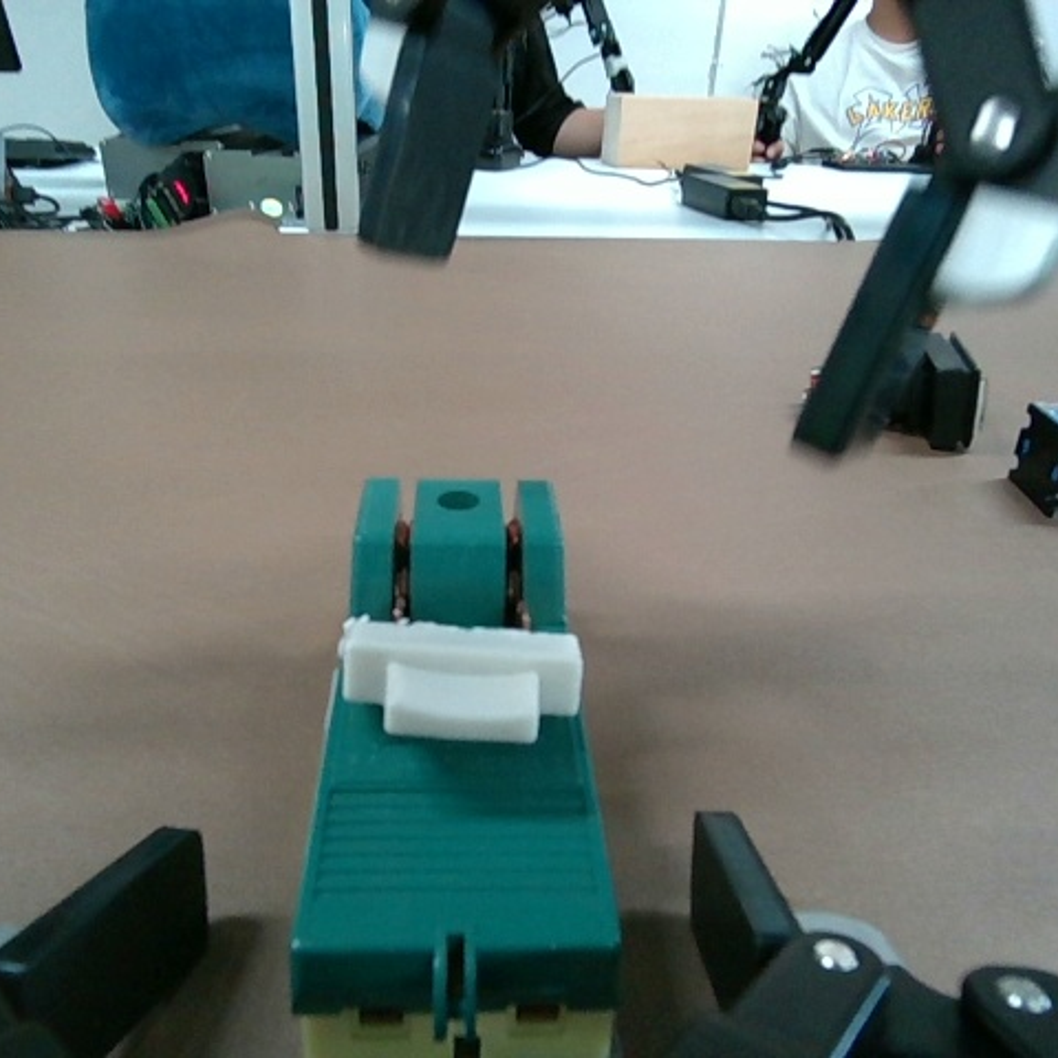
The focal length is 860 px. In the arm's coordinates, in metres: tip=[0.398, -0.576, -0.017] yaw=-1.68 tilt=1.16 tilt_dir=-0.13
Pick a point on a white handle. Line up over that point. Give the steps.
White handle: at (461, 677)
Going straight down, the gripper lands at: (447, 861)
Gap right in the picture ≈ 0.003 m
Gap up in the picture ≈ -0.008 m, after correcting for the viewing angle (in raw pixels, the point is above the landing spot)
Picture right, in the arm's axes = (cos(yaw), sin(yaw)) = (cos(-1.68), sin(-1.68)) = (-0.109, -0.994)
Picture up, in the arm's axes = (-sin(yaw), cos(yaw)) = (0.994, -0.109)
Move = gap right × picture right + gap up × picture up = 0.003 × (-0.109, -0.994) + (-0.008) × (0.994, -0.109) = (-0.008, -0.002) m
New position = tip + move = (0.398, -0.576) + (-0.008, -0.002) = (0.390, -0.578) m
Length of the move = √((-0.008)² + (-0.002)²) = 0.008 m
Lined up before the move (within 0.02 m)? 0.008 < 0.02, so yes
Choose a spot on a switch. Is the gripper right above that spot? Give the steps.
Switch: at (457, 827)
Going straight down, the gripper lands at: (447, 861)
Gap right in the picture ≈ 0.003 m
Gap up in the picture ≈ -0.025 m, after correcting for the viewing angle (in raw pixels, the point is above the landing spot)
Picture right, in the arm's axes = (cos(yaw), sin(yaw)) = (cos(-1.68), sin(-1.68)) = (-0.109, -0.994)
Picture up, in the arm's axes = (-sin(yaw), cos(yaw)) = (0.994, -0.109)
Move = gap right × picture right + gap up × picture up = 0.003 × (-0.109, -0.994) + (-0.025) × (0.994, -0.109) = (-0.025, 0.000) m
New position = tip + move = (0.398, -0.576) + (-0.025, 0.000) = (0.373, -0.576) m
Length of the move = √((-0.025)² + 0.000²) = 0.025 m
Lined up (within 0.02 m)? 0.025 ≥ 0.02, so no
